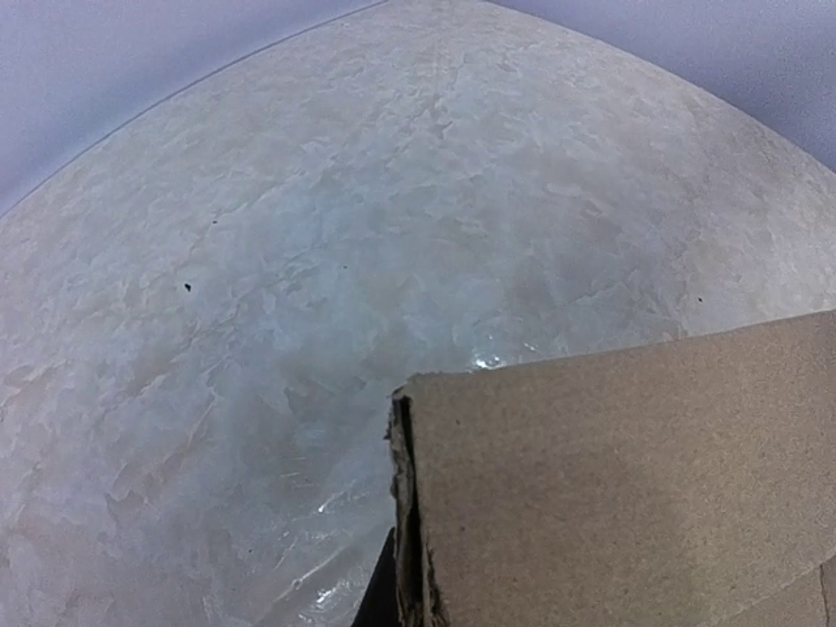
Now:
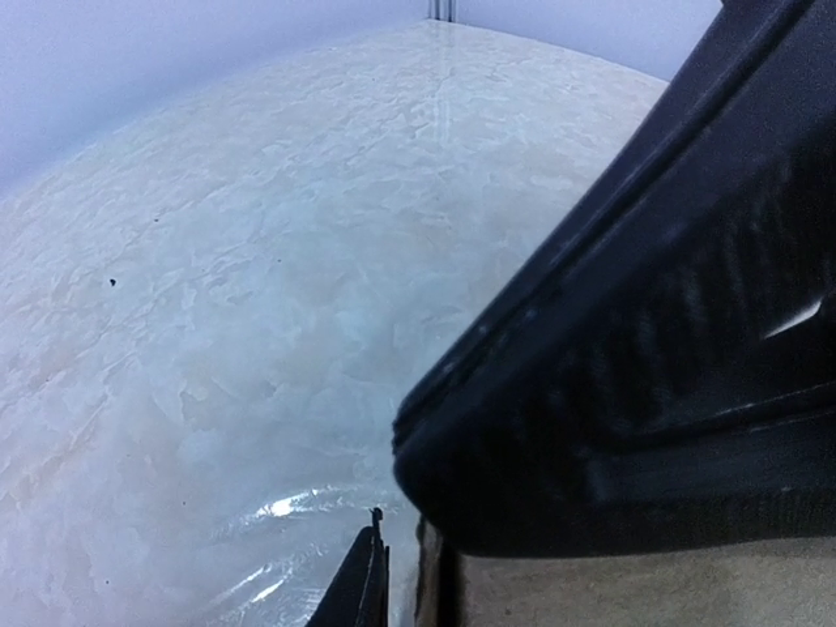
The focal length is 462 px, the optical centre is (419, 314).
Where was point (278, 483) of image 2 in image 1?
[381, 458]
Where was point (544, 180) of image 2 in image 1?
[558, 187]
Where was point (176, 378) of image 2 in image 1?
[277, 377]
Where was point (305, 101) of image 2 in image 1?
[330, 90]
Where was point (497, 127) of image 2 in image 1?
[514, 127]
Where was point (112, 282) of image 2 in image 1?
[188, 287]
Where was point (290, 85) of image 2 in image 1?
[312, 69]
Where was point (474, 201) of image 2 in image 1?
[502, 209]
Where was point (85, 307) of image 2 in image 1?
[166, 312]
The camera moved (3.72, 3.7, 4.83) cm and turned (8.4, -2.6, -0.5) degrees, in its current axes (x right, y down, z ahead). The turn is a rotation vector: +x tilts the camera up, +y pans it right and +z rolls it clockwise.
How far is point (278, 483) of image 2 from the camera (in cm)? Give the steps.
In image 1: (381, 458)
Lens distortion: too large to triangulate
Depth ≈ 14.0 cm
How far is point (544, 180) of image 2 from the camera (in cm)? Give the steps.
In image 1: (558, 187)
Lens distortion: small
Without the rotation = (558, 187) rotated by (-8.4, 2.6, 0.5) degrees = (578, 257)
Shift in y = 257 - 180 = 77 px
Pixels from centre = 257 - 314 = -57 px
Depth = (focal length × move down - pixels from centre × move ahead) / shift = (462 × 3.7 - (-57) × 4.83) / 77 = (1709.4 - (-275.31)) / 77 = 1984.71 / 77 = 25.8 cm
